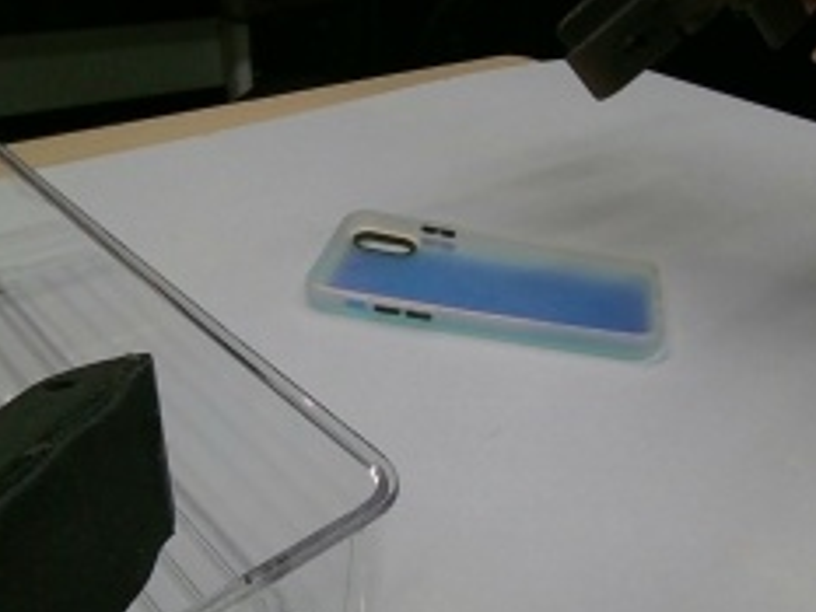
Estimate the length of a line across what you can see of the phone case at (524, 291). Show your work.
Physical span ≈ 15.3 cm
Opposite edges: (319, 257), (661, 314)
Span in pixels = √((661 - 319)² + (314 - 257)²) = 347 px
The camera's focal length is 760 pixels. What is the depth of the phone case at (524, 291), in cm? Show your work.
Distance from the camera = focal length × physical span / span in pixels = 760 × 15.3 / 347 = 33.5 cm
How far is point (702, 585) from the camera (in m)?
0.215
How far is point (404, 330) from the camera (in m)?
0.305
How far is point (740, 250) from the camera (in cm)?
39.5
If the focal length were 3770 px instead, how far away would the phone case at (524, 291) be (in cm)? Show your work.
Distance from the camera = focal length × physical span / span in pixels = 3770 × 15.3 / 347 = 166.2 cm
